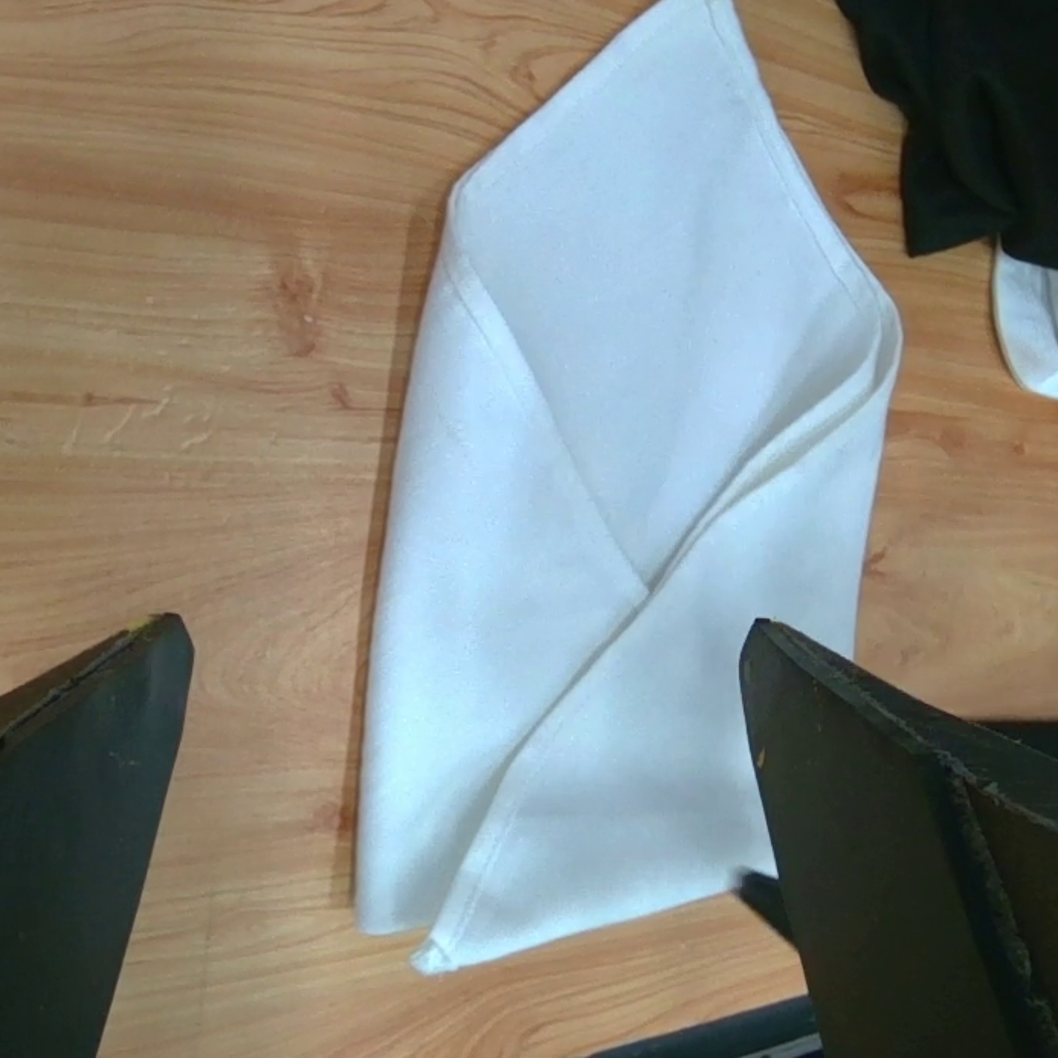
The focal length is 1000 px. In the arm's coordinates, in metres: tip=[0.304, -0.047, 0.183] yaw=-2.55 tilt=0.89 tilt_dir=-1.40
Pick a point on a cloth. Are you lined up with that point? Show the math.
Cloth: at (661, 342)
Going straight down, the gripper lands at: (209, 533)
Error right in the image ≈ 0.170 m
Error up in the image ≈ 0.067 m
Image right, in the arm's axes = (cos(yaw), sin(yaw)) = (cos(-2.55), sin(-2.55)) = (-0.830, -0.558)
Image up, in the arm's axes = (-sin(yaw), cos(yaw)) = (0.558, -0.830)
Move = error right × image right + error up × image up = 0.170 × (-0.830, -0.558) + 0.067 × (0.558, -0.830) = (-0.104, -0.150) m
New position = tip + move = (0.304, -0.047) + (-0.104, -0.150) = (0.200, -0.197) m
Distance to move = √((-0.104)² + (-0.150)²) = 0.183 m
Lined up (within 0.02 m)? 0.183 ≥ 0.02, so no
